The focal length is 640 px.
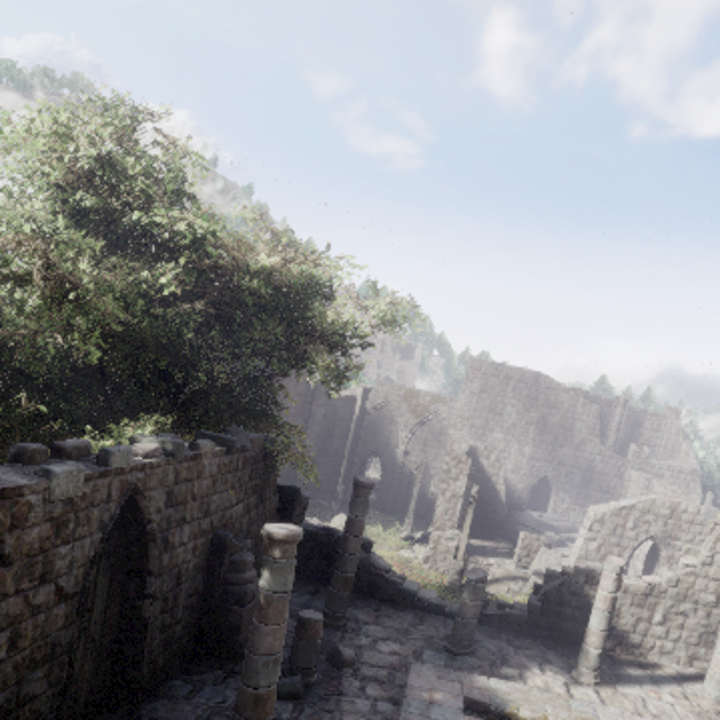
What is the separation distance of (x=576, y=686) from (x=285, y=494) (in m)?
9.80

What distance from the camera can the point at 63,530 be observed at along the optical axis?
8870mm

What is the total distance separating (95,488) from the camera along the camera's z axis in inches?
374

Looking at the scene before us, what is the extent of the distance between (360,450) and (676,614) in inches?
1353

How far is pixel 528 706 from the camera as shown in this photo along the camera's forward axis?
12841 millimetres

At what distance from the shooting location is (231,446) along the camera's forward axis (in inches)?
560

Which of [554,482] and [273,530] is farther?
[554,482]

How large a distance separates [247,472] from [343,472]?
34.9m

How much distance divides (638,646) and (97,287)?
1700 cm

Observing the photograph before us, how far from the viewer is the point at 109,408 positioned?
51.4 feet

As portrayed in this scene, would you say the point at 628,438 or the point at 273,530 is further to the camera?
the point at 628,438

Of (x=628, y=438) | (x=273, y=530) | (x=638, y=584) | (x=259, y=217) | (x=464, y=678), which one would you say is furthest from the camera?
(x=628, y=438)

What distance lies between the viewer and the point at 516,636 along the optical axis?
1786 centimetres

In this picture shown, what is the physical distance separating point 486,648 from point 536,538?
1826 centimetres

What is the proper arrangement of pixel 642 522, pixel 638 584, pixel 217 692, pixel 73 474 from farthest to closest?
pixel 642 522
pixel 638 584
pixel 217 692
pixel 73 474

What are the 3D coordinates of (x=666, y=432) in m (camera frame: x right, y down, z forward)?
(28.53, 6.79, 55.32)

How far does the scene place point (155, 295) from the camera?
14.6m

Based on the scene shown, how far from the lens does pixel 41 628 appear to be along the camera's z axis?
344 inches

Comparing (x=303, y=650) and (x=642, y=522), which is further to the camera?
(x=642, y=522)

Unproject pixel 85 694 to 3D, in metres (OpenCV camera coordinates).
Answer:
(-4.27, 5.38, 10.52)

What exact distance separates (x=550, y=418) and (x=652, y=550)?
65.4 ft

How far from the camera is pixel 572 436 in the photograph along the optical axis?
48589 millimetres

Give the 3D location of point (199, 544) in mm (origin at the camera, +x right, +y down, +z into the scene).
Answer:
(-3151, 3836, 13415)
